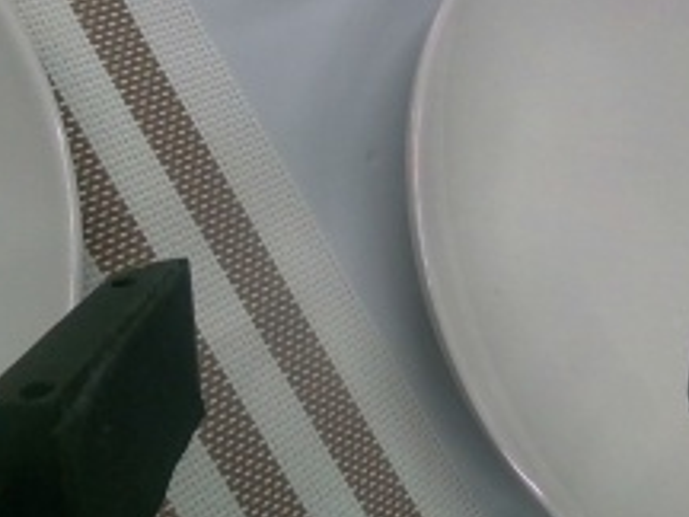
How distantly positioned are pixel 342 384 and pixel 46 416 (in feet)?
0.35

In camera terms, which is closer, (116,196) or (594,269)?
(116,196)

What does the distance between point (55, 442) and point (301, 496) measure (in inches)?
3.97

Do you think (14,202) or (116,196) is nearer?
(14,202)

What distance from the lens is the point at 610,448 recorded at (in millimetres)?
178

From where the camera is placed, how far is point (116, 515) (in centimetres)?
7.1

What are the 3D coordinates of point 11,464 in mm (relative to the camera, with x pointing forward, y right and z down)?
(63, -30, 18)

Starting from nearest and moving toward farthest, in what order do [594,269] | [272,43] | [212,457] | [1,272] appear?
[1,272] → [212,457] → [272,43] → [594,269]

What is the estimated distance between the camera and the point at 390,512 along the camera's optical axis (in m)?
0.16

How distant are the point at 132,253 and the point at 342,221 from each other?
51mm

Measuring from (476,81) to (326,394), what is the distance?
8.9 centimetres

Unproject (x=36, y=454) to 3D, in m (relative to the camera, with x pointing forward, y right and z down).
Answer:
(0.063, -0.027, 0.017)

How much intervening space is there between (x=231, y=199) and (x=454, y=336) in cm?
6.0

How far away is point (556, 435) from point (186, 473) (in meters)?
0.09

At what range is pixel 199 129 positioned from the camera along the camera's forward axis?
16.2 centimetres

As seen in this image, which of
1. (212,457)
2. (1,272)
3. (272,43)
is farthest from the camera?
(272,43)

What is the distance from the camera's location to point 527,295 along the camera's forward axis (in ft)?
0.59

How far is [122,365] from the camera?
7.3 centimetres

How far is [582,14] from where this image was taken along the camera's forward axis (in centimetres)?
20.7

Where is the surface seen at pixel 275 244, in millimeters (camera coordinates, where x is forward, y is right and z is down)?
(164, -16, -3)

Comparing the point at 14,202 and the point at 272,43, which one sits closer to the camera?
the point at 14,202

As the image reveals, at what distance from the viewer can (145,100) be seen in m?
0.16

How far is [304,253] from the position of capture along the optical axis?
167mm
